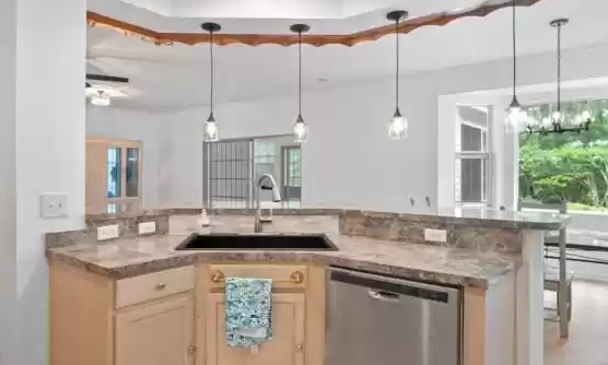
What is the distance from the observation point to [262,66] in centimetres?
476

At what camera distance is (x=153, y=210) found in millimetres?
2713

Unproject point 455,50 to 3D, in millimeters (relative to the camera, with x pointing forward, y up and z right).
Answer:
(4485, 1295, 1467)

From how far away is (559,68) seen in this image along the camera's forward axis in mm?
4706

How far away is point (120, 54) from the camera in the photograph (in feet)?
13.6

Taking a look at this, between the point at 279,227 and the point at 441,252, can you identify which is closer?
the point at 441,252

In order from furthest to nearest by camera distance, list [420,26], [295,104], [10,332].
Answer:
[295,104] → [420,26] → [10,332]

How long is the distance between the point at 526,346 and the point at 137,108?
7.18 meters

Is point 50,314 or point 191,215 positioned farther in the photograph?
point 191,215

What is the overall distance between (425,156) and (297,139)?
2.63 m

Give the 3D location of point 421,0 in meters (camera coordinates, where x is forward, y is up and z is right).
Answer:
(2.73, 1.10, 0.70)

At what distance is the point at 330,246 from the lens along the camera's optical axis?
252 centimetres

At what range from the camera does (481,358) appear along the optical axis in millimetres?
1816

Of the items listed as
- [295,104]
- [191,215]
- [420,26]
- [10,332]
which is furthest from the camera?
[295,104]

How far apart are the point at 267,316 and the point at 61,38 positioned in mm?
1745

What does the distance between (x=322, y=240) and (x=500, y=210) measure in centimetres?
109

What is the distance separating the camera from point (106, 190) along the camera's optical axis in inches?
284

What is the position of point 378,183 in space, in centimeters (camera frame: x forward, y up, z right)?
(576, 0, 93)

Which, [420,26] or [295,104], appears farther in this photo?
[295,104]

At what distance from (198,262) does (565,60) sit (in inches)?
172

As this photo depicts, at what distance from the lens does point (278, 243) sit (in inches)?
108

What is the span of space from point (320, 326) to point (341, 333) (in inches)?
5.7

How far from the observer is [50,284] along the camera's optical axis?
2.13 meters
